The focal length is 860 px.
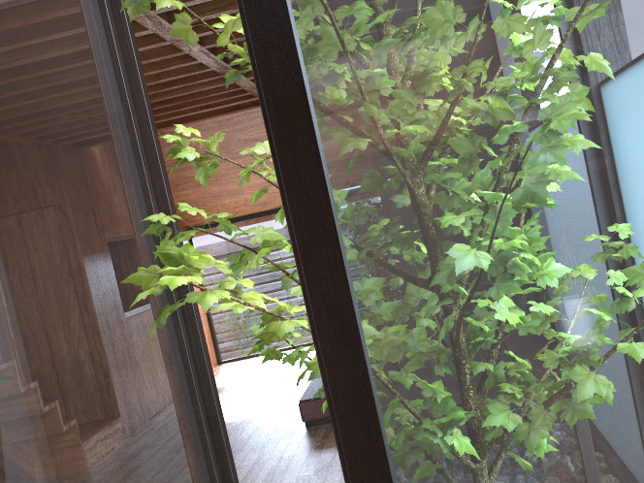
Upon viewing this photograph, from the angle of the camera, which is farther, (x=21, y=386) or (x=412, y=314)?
(x=21, y=386)

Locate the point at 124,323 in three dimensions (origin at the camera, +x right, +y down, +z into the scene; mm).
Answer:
(-587, 245, 2587)

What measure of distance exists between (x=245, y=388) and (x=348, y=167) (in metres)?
6.90

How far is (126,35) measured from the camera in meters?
3.05

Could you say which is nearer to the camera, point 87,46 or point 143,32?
point 87,46

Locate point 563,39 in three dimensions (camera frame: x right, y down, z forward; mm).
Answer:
(253, -212, 898)

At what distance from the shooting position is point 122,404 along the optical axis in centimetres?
243

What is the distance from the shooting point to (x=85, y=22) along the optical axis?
2847 millimetres

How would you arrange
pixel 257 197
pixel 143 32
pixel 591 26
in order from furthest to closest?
pixel 143 32
pixel 257 197
pixel 591 26

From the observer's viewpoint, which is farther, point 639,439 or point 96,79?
point 96,79

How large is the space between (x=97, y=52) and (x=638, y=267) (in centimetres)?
235

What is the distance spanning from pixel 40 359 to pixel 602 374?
1473mm

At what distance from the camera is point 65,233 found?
2320mm

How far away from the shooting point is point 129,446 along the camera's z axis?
7.92ft

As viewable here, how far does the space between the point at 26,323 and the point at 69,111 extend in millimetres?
784

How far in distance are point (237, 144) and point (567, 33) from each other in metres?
7.57

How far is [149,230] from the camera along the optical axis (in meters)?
2.06

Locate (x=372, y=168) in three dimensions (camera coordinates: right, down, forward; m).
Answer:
(0.06, -0.08, 0.93)

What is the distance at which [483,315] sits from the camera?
92cm

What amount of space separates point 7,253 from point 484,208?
4.55 feet

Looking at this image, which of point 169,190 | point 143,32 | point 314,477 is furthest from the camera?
point 314,477

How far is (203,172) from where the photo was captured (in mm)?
2541

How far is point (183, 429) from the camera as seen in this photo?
290 cm
